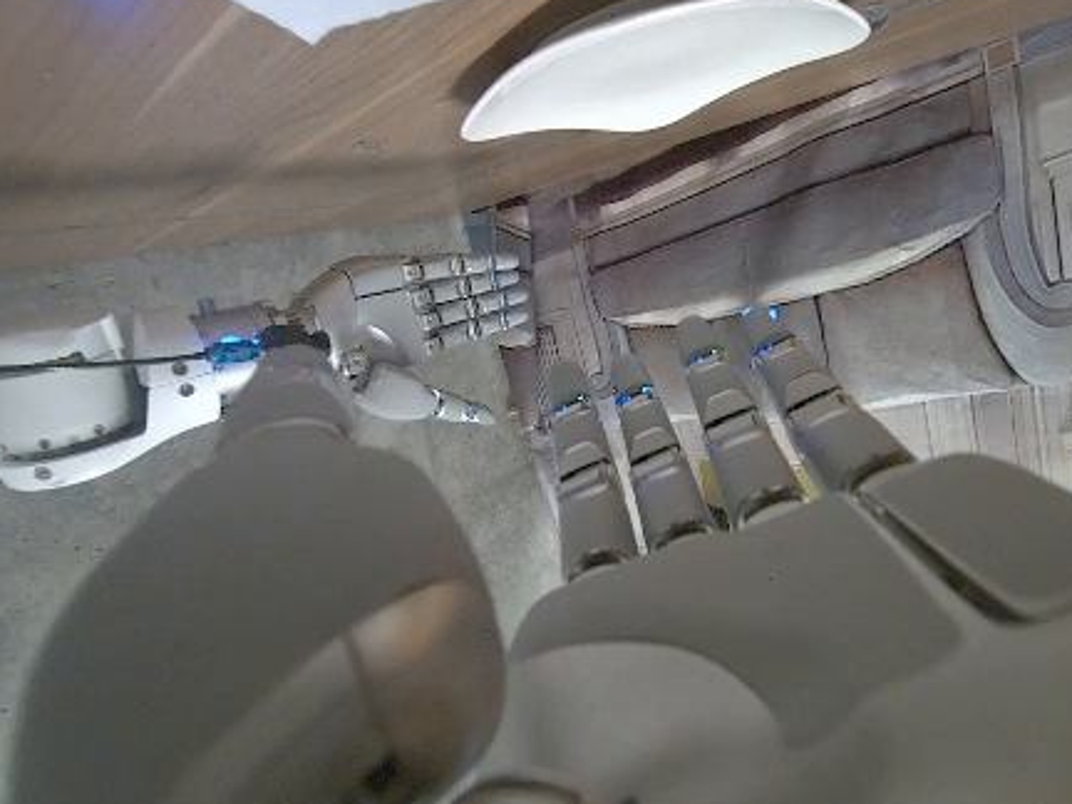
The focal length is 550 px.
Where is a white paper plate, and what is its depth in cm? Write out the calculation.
Location: (661, 58)
Endpoints: (460, 132), (844, 4)
Apparent span = √((844 - 460)² + (132 - 4)²) = 405 px
Actual span ≈ 20.8 cm
Depth = focal length · actual span / apparent span = 550 · 20.8 / 405 = 28.2 cm
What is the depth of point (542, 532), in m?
1.226
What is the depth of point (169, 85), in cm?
21.9
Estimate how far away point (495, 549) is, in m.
1.133
